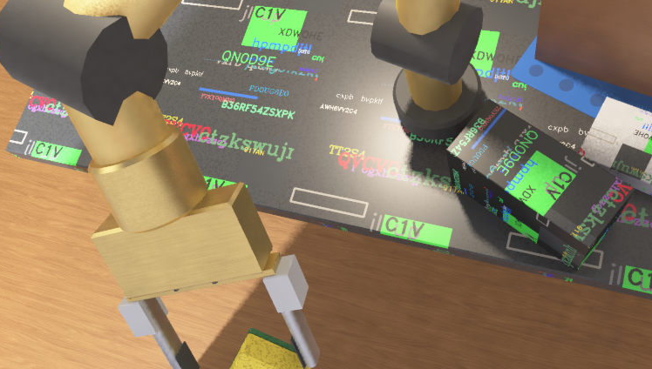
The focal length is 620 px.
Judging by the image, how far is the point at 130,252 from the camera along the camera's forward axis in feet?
1.530

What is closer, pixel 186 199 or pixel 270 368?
pixel 186 199

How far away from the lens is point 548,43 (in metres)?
0.652

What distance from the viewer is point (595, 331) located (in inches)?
49.46

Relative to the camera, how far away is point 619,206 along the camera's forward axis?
0.524 m

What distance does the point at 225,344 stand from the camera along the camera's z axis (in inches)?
56.71

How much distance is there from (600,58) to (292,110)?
1.128 ft

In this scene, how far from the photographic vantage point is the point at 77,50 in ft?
1.197

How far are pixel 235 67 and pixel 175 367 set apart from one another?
15.87 inches

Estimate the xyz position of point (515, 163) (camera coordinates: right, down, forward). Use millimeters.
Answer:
(172, -19, 560)

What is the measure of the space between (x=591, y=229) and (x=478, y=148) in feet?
0.398

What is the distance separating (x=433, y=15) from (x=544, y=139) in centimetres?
15.3

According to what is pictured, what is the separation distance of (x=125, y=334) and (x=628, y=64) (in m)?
1.289

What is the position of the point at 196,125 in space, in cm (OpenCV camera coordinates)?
(-16.2, -7.4, 77.4)

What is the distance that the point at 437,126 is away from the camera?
658mm

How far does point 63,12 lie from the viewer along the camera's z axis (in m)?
0.378

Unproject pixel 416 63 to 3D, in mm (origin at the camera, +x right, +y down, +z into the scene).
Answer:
(82, -110, 562)

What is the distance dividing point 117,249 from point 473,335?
1.005 m

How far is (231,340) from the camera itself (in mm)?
1440
